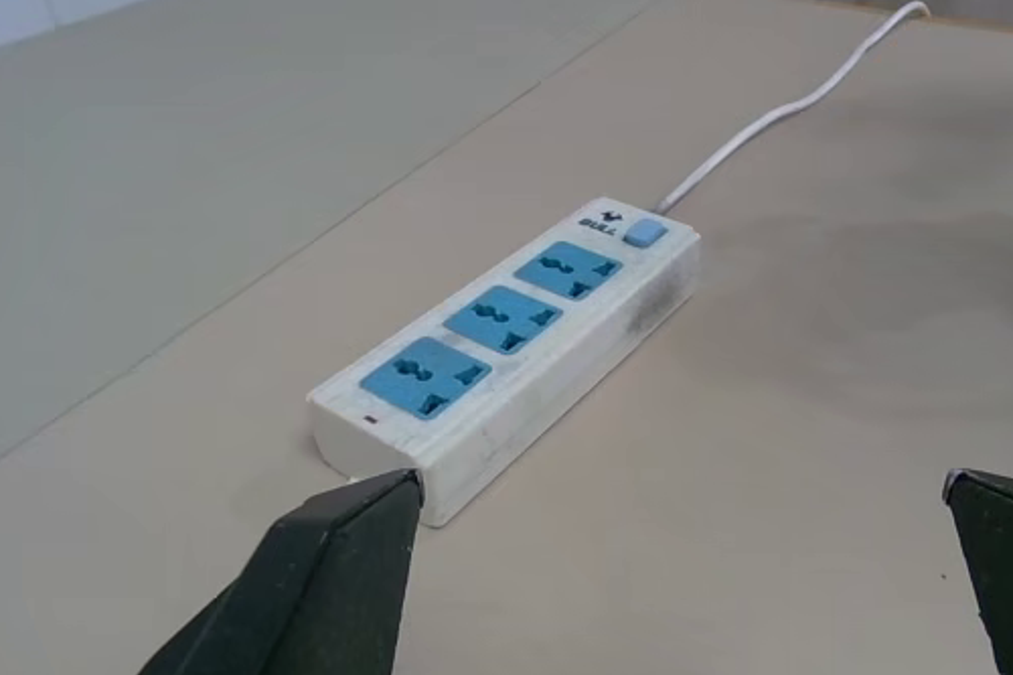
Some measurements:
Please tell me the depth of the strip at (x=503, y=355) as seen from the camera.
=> Approx. 281 mm.
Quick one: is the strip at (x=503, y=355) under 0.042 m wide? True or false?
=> False.
